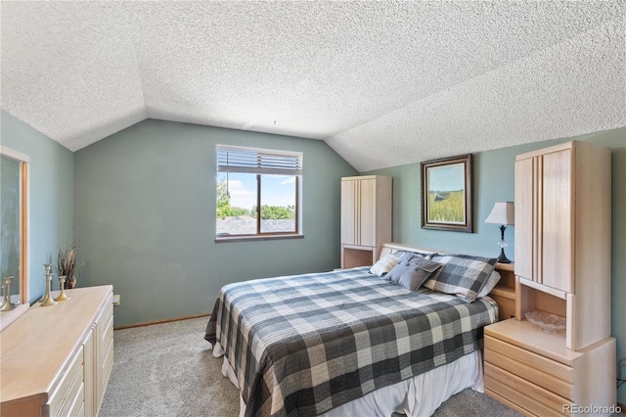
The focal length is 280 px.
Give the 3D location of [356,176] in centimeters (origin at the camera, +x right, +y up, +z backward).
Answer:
(70, 51, -448)

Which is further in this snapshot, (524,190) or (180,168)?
(180,168)

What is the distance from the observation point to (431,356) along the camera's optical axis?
203 cm

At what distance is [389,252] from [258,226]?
190cm

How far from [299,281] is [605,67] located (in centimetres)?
283

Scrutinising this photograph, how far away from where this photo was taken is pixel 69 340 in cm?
146

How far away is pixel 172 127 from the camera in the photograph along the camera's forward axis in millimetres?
3477

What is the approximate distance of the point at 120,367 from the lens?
96.5 inches

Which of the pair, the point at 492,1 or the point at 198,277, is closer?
the point at 492,1

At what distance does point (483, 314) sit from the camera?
92.2 inches

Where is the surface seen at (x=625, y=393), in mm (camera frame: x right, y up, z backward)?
(2232, -1317, -1979)

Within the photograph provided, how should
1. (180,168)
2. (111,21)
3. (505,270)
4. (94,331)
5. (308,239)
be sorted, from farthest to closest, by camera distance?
(308,239), (180,168), (505,270), (94,331), (111,21)

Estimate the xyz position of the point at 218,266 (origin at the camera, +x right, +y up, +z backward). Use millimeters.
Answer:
(-1263, -779, -3707)

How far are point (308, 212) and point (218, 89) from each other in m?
2.30

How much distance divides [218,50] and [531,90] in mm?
2291

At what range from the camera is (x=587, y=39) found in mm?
1594

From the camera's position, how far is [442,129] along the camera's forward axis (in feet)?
9.69

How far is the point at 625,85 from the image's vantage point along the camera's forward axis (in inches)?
70.6

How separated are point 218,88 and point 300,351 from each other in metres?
2.22

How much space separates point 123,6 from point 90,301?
194cm

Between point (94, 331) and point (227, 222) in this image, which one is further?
point (227, 222)

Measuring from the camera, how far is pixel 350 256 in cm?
436

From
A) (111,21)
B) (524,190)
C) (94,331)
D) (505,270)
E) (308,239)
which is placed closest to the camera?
(111,21)
